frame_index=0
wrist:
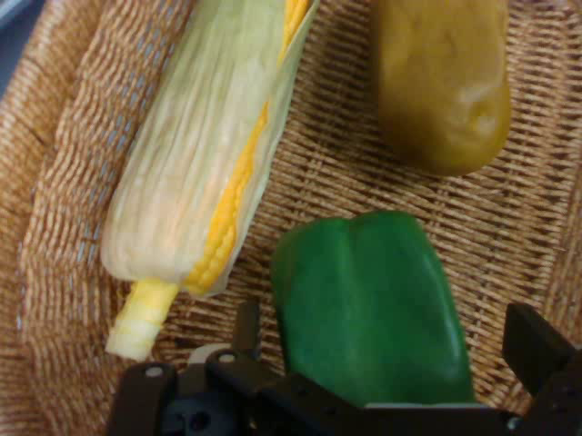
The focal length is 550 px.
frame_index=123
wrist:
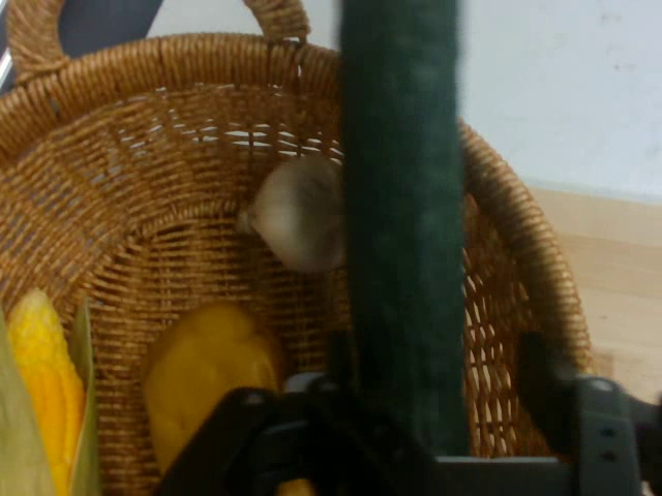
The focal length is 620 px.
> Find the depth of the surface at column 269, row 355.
The depth is 23.0 centimetres.
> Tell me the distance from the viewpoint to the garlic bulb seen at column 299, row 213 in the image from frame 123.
Depth: 23.5 centimetres.
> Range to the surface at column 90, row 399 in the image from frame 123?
24.6 centimetres or so.
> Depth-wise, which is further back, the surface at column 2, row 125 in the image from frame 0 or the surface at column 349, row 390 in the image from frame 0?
That would be the surface at column 2, row 125 in the image from frame 0.
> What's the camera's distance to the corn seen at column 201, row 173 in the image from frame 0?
It's roughly 20.9 centimetres from the lens.
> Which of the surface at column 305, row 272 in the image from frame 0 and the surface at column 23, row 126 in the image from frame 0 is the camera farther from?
The surface at column 23, row 126 in the image from frame 0 is further.
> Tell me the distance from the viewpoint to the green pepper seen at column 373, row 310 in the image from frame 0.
Around 18.5 centimetres.
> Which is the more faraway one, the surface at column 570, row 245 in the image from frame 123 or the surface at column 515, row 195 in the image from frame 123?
The surface at column 570, row 245 in the image from frame 123 sits farther back.
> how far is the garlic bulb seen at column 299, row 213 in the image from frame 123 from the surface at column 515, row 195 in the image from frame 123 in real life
approx 7.9 centimetres
